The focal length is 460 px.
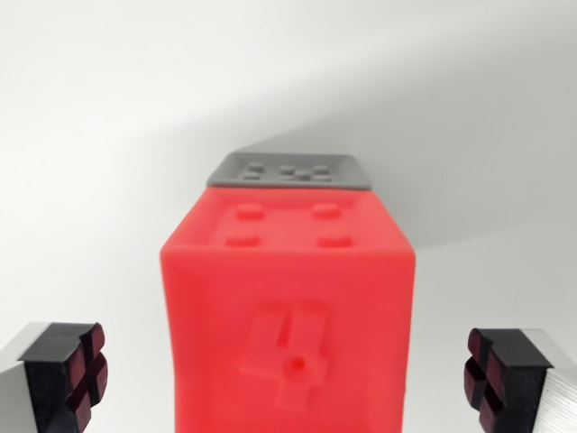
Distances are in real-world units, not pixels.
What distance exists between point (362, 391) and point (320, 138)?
11.6cm

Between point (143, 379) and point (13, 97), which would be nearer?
point (13, 97)

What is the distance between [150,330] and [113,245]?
45 millimetres

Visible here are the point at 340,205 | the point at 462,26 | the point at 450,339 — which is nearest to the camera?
the point at 340,205

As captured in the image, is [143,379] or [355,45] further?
[143,379]

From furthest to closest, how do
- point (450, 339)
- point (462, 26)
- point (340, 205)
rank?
point (450, 339), point (462, 26), point (340, 205)

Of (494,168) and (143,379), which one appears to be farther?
(143,379)

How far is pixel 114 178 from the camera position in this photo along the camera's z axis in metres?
0.20

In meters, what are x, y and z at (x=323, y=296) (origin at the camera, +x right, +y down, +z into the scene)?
(0.006, 0.017, 0.100)

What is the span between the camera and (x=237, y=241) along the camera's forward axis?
105 mm

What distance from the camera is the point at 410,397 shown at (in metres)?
0.23

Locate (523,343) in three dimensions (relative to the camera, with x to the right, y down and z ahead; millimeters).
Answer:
(50, 27, 101)

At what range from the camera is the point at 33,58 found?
186mm

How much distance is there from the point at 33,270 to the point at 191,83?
0.374 feet

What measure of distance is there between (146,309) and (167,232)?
1.62 inches

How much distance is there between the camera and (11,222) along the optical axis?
206mm

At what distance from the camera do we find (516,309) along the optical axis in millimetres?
219

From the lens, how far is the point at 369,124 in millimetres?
194

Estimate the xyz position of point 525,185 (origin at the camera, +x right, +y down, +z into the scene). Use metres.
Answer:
(0.101, -0.014, 0.202)

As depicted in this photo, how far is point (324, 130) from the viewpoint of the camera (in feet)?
0.64

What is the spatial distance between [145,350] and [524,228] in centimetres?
18.8

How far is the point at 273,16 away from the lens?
182 mm

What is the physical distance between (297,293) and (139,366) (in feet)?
0.53
